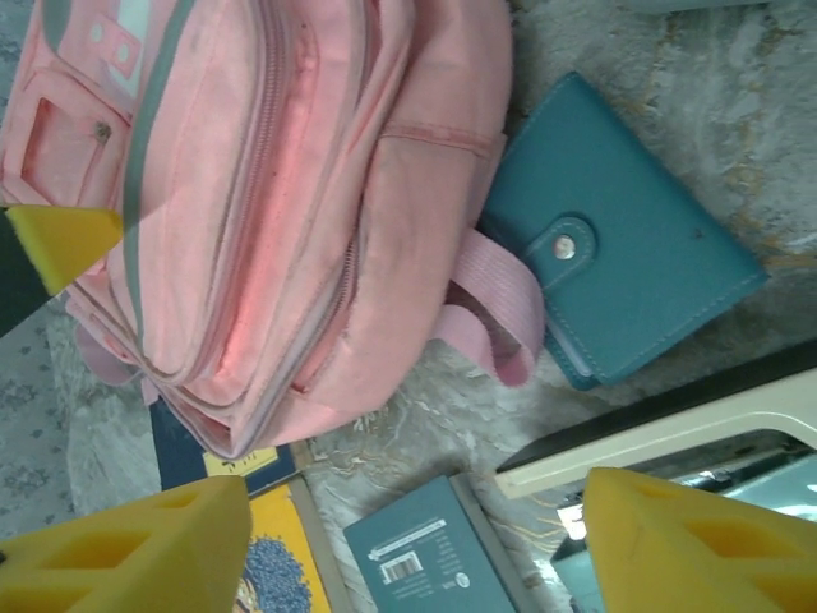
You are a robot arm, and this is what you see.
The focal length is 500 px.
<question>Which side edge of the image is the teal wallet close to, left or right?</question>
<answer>Right.</answer>
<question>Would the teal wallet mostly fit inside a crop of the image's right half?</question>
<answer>Yes.</answer>
